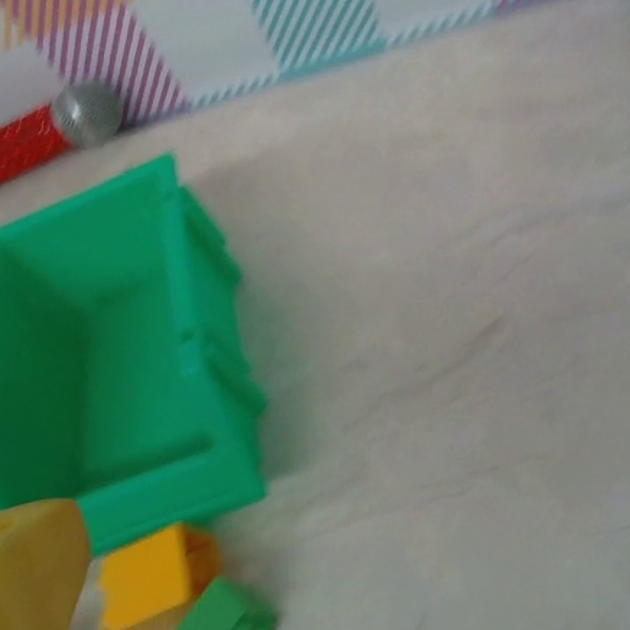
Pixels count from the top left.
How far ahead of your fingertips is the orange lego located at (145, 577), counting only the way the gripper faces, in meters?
0.094 meters
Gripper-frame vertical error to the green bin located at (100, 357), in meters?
down: 0.104 meters
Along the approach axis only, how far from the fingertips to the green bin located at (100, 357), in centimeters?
22.9 centimeters
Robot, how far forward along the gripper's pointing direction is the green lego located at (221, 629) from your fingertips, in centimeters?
7.4 centimeters
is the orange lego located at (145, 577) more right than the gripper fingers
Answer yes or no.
no
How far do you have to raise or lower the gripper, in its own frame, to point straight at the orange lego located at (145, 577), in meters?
down: 0.130 meters
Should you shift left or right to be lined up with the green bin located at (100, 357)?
left
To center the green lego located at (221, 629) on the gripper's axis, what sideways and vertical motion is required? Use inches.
left: 2.1 inches / down: 5.3 inches
